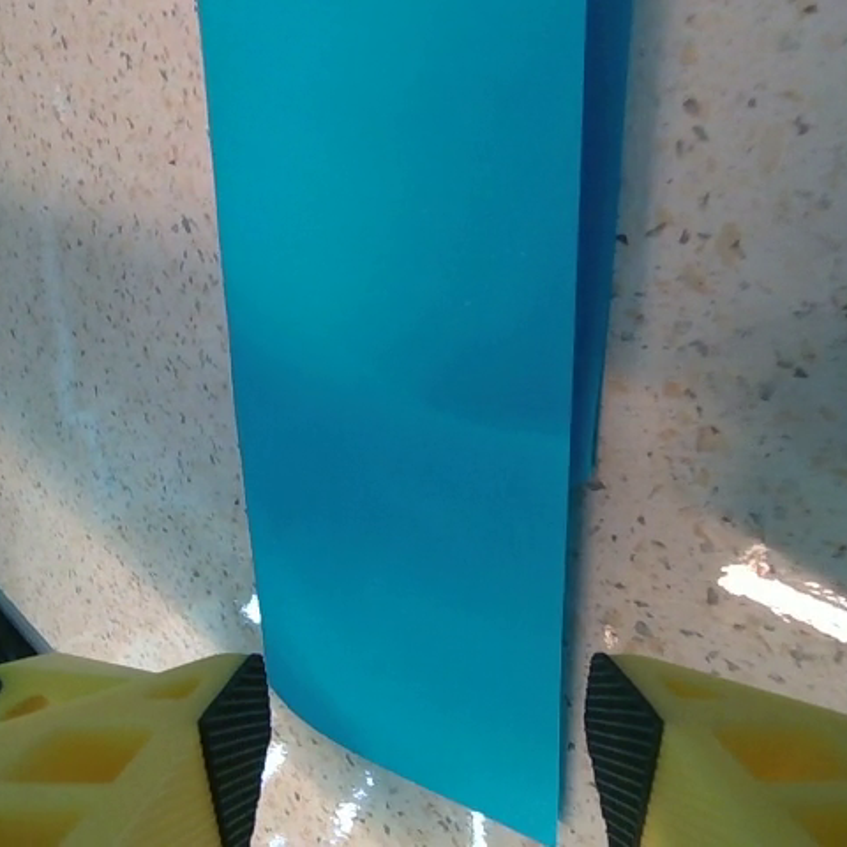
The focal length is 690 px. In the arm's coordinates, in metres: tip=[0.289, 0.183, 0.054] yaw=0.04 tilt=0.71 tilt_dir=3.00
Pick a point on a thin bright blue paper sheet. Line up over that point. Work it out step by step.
Thin bright blue paper sheet: at (397, 140)
Where the gripper would land: (595, 549)
Error right in the picture ≈ -0.042 m
Error up in the picture ≈ 0.072 m
Picture right, in the arm's axes = (cos(yaw), sin(yaw)) = (cos(0.04), sin(0.04)) = (0.999, 0.040)
Picture up, in the arm's axes = (-sin(yaw), cos(yaw)) = (-0.040, 0.999)
Move = error right × picture right + error up × picture up = -0.042 × (0.999, 0.040) + 0.072 × (-0.040, 0.999) = (-0.045, 0.070) m
Target = tip + move = (0.289, 0.183) + (-0.045, 0.070) = (0.244, 0.253) m
Length of the move = √((-0.045)² + 0.070²) = 0.083 m
Lined up to begin with (within 0.02 m)? 0.083 ≥ 0.02, so no
